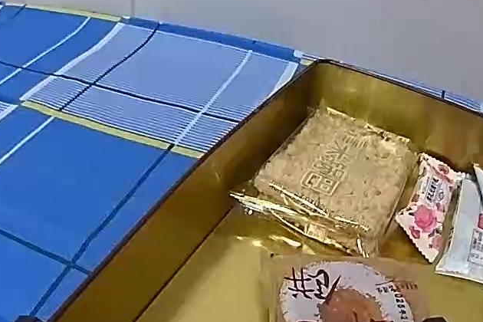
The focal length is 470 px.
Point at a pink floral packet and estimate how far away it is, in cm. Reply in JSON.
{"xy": [426, 202], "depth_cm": 25.5}
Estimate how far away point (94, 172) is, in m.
0.278
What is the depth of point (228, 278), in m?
0.226
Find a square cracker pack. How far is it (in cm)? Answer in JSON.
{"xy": [333, 182], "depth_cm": 25.2}
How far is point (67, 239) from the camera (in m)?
0.236
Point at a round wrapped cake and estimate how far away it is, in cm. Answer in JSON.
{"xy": [345, 317], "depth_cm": 18.5}
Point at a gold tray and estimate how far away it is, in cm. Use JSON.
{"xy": [158, 233], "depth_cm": 19.3}
